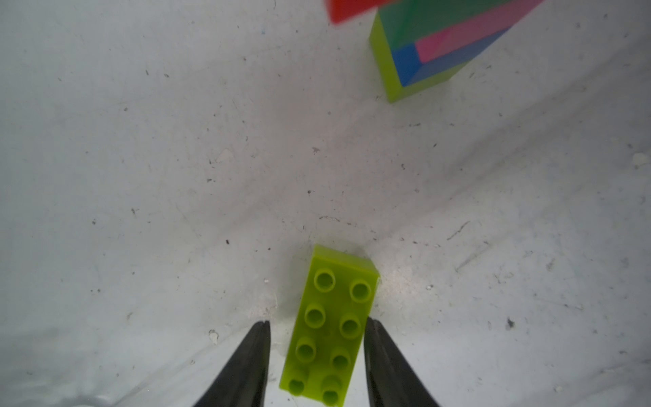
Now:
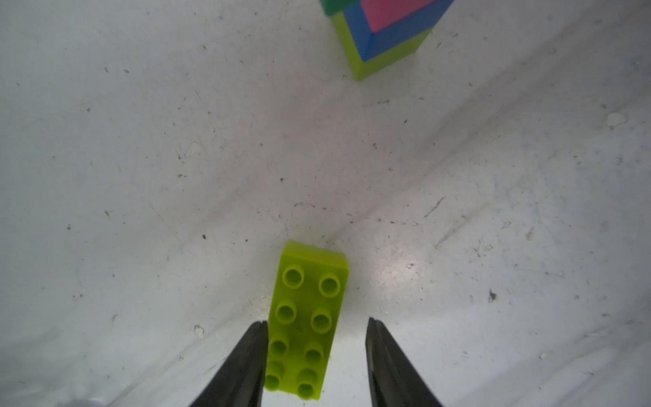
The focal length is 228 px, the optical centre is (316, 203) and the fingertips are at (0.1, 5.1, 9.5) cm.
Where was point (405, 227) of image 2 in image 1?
[427, 248]
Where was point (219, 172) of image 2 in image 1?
[248, 180]
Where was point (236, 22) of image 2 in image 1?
[277, 38]
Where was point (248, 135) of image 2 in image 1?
[279, 146]
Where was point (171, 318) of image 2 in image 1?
[186, 321]
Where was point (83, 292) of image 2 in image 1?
[101, 287]
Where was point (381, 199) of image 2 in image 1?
[406, 219]
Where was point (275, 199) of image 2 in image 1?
[301, 210]
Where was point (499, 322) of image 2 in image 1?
[515, 350]
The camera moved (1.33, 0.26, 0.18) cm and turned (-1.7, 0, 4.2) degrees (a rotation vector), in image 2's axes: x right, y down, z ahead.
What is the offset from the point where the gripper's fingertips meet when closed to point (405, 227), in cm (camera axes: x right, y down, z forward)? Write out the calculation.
In image 1: (427, 248)
Lens distortion: small
Corrected for the turn = (427, 248) rotated by (1.7, 0, -4.2) degrees = (429, 233)
Shift in x = 429 − 405 = 24 px
Pixels from centre = 429 − 316 = 113 px
Depth = (focal length × move right − pixels from centre × move ahead) / shift = (228 × 1.33 − 113 × 0.18) / 24 = (303.24 − 20.34) / 24 = 282.9 / 24 = 11.8 cm
Right of the camera = (x − centre x) × depth / focal length = (405 − 316) × 11.8 / 228 = 4.6 cm
Down from the camera = (y − centre y) × depth / focal length = (227 − 203) × 11.8 / 228 = 1.2 cm
From the fingertips = (right, down, depth) − fingertips = (4.6, 1.2, 11.8) − (0.1, 5.1, 9.5) = (4.5, -3.9, 2.3) cm
Would the fingertips close on that exact spot? no
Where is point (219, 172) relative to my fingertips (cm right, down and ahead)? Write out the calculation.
In image 1: (248, 180)
Lens distortion: small
Corrected for the turn = (248, 180) rotated by (1.7, 0, -4.2) degrees = (246, 178)
Shift in x = 246 − 219 = 27 px
Pixels from centre = 246 − 316 = -70 px
Depth = (focal length × move right − pixels from centre × move ahead) / shift = (228 × 1.33 − (-70) × 0.18) / 27 = (303.24 − (-12.6)) / 27 = 315.84 / 27 = 11.7 cm
Right of the camera = (x − centre x) × depth / focal length = (219 − 316) × 11.7 / 228 = -5.0 cm
Down from the camera = (y − centre y) × depth / focal length = (172 − 203) × 11.7 / 228 = -1.6 cm
From the fingertips = (right, down, depth) − fingertips = (-5.0, -1.6, 11.7) − (0.1, 5.1, 9.5) = (-5.1, -6.7, 2.2) cm
Would the fingertips close on that exact spot? no
